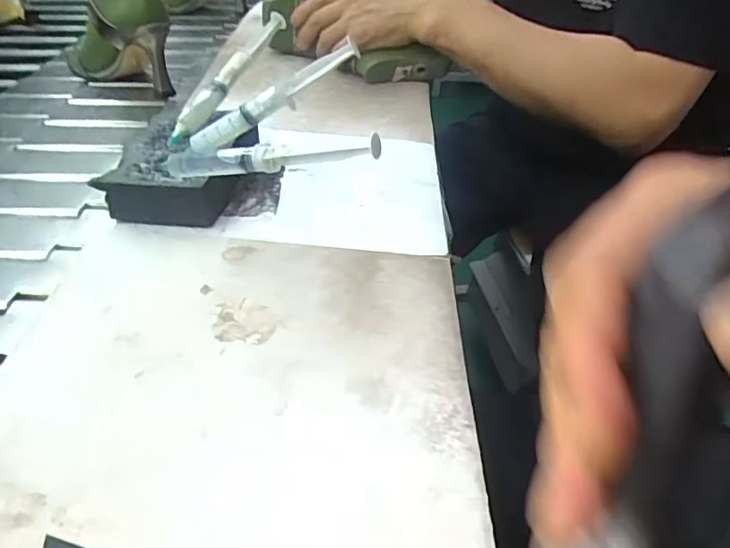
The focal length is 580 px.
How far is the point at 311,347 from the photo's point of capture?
31.9 cm

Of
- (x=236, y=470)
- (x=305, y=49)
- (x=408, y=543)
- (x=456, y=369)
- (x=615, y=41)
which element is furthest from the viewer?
(x=305, y=49)

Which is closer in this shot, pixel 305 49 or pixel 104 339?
pixel 104 339

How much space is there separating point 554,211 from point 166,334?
0.69 metres

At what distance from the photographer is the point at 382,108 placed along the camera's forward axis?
23.42 inches

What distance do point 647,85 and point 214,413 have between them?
1.591ft

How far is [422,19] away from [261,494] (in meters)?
0.50

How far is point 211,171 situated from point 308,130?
17.4 centimetres

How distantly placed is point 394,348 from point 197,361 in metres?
0.11

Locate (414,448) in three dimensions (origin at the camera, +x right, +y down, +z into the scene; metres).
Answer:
(0.023, 0.082, 0.272)

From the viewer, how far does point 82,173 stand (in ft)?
1.91

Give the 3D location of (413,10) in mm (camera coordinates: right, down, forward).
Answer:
(51, -275, 601)

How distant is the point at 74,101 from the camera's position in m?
0.75

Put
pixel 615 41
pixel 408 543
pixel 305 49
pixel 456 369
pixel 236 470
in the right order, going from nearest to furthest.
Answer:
pixel 408 543, pixel 236 470, pixel 456 369, pixel 615 41, pixel 305 49

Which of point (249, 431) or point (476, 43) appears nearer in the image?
point (249, 431)

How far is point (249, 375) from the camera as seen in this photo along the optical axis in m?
0.30

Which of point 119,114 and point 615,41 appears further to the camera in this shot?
point 119,114

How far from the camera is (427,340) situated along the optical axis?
32.8 cm

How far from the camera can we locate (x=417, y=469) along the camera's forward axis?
263 mm

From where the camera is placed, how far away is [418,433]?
279mm

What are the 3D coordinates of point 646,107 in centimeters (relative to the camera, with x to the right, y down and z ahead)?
(26.3, -15.5, 53.8)

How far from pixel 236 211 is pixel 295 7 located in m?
0.35

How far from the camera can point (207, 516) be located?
24.7cm
